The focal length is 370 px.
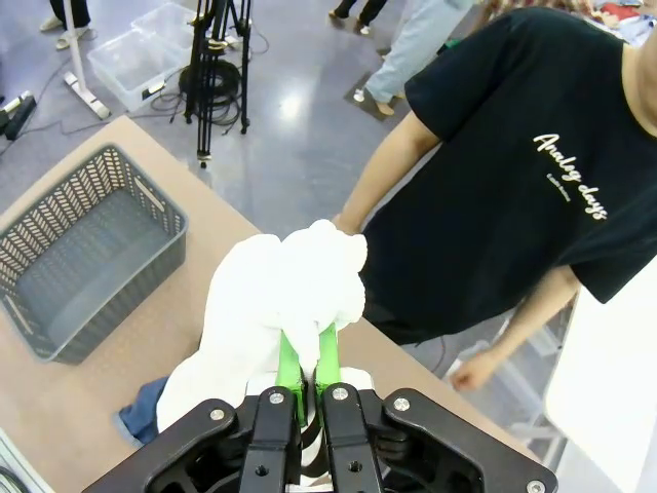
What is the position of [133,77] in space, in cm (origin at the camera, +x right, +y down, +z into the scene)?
(-107.2, -98.1, 170.8)

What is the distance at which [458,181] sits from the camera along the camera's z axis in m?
0.525

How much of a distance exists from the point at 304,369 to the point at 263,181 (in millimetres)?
1685

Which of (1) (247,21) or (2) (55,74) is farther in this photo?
(2) (55,74)

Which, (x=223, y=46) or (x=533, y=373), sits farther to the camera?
(x=533, y=373)

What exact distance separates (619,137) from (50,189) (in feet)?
2.600

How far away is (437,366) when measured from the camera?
1623 mm

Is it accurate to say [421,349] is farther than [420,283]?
Yes

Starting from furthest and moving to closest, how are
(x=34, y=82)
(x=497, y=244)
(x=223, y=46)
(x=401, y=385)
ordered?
(x=34, y=82) → (x=223, y=46) → (x=401, y=385) → (x=497, y=244)

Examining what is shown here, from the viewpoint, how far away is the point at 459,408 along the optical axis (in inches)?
25.34

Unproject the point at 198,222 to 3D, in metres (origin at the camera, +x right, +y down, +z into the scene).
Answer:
(-0.234, -0.060, 0.648)

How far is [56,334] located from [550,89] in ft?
2.630

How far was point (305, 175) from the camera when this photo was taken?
5.959ft

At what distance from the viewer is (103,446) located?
457 mm

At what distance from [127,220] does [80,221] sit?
0.314 ft

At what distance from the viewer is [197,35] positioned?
122.7cm

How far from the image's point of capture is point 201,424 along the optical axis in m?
0.087

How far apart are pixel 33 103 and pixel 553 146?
2.313 m

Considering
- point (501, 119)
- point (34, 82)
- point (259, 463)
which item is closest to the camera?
point (259, 463)

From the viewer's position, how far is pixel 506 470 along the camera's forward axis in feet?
0.222

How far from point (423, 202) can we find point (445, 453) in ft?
1.829

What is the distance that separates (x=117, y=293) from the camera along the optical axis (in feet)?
1.465

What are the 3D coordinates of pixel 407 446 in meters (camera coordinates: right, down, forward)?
(0.021, 0.051, 0.090)
